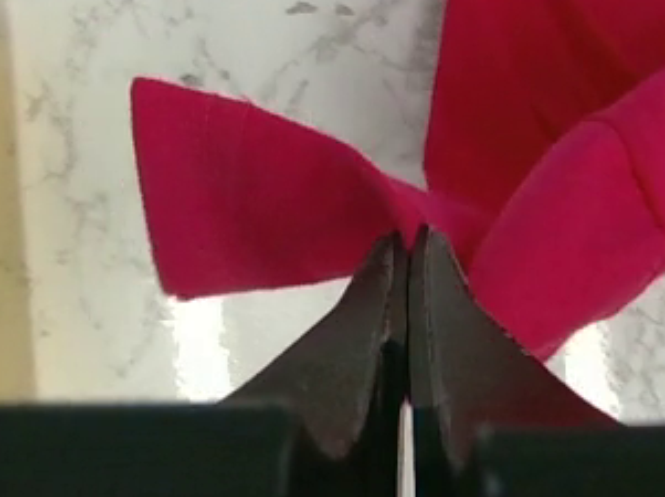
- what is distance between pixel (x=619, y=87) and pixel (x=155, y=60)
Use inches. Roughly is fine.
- Roughly 9 in.
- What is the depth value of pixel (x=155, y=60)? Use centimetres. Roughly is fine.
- I'd estimate 41 cm.
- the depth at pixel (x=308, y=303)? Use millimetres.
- 413 mm.
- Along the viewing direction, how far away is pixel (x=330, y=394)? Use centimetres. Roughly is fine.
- The depth is 8 cm.
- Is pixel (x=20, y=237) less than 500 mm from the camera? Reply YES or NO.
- YES
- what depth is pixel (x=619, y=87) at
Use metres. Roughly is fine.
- Roughly 0.39 m.
